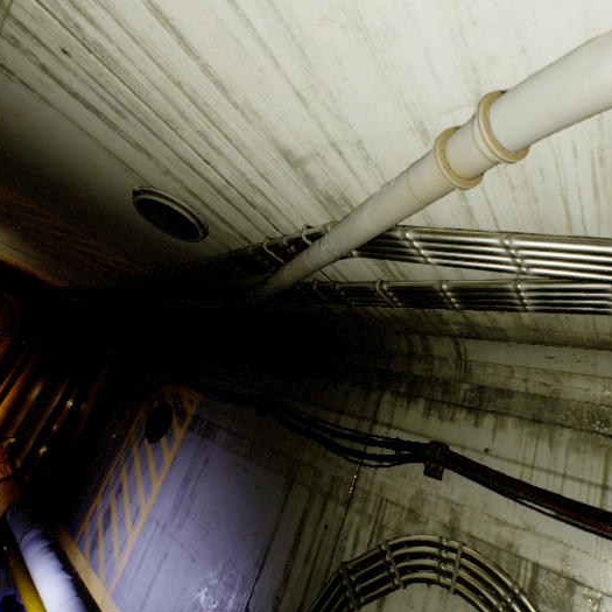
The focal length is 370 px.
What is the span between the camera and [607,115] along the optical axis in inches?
64.8

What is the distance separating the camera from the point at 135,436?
8.23 metres

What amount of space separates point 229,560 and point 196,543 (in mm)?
793

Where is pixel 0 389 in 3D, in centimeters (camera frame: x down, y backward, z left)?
(240, -1063, 865)

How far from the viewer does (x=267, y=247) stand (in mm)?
3703

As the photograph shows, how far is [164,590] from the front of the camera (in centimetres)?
567

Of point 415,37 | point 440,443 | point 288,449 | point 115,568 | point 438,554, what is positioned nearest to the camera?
point 415,37

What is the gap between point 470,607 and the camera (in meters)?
3.41

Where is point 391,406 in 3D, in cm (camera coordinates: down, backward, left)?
(134, -490, -113)

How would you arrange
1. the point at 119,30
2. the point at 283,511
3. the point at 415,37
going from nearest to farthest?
1. the point at 415,37
2. the point at 119,30
3. the point at 283,511

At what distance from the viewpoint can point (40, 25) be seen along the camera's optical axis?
238 centimetres

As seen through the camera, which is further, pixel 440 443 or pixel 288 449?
pixel 288 449

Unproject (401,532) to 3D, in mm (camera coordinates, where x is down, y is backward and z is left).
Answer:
(2532, -4075, -1070)

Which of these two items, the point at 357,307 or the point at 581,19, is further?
the point at 357,307

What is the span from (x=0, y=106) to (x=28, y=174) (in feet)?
4.34

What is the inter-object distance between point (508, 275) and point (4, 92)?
4397 millimetres

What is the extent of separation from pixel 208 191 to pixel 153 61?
1.21 meters

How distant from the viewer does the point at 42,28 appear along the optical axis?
94.6 inches

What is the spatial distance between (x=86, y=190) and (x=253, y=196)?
2409 mm

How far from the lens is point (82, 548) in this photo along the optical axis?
7.44 metres

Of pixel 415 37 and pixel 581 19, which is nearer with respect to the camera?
pixel 581 19

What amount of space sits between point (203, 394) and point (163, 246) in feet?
11.2

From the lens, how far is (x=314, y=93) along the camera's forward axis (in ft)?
6.88
